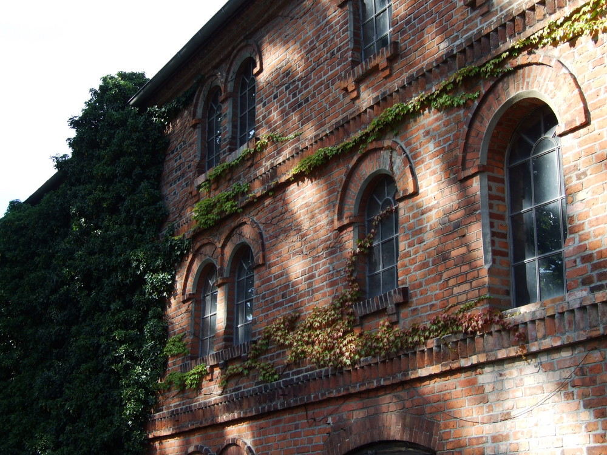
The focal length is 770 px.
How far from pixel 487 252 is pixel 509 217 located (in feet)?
1.47

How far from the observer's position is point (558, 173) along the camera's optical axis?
23.4ft

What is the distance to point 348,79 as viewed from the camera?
32.4 ft

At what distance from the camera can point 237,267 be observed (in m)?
12.0

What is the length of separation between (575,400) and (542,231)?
1694 mm

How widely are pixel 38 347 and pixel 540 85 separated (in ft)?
38.6

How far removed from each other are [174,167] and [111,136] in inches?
80.6

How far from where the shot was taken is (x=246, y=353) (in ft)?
35.3

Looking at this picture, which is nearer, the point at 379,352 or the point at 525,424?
the point at 525,424

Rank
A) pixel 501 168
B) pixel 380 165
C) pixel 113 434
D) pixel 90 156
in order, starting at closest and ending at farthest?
pixel 501 168
pixel 380 165
pixel 113 434
pixel 90 156

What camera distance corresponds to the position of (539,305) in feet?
21.9

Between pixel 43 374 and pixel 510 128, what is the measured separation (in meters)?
10.6

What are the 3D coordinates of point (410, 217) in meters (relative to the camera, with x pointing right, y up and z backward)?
(1.16, 0.11, -8.43)

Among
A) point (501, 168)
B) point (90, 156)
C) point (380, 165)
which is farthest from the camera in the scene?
point (90, 156)

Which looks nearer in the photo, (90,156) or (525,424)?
(525,424)

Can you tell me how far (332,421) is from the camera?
884 cm

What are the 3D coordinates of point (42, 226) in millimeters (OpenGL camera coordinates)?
(-5804, 20, -17125)

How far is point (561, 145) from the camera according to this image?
684 cm

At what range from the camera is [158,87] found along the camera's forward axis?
595 inches

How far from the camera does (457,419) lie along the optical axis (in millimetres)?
7238

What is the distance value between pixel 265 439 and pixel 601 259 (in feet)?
17.5

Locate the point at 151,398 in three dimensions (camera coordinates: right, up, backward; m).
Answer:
(-2.50, -2.81, -12.70)

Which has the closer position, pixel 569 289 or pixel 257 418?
pixel 569 289
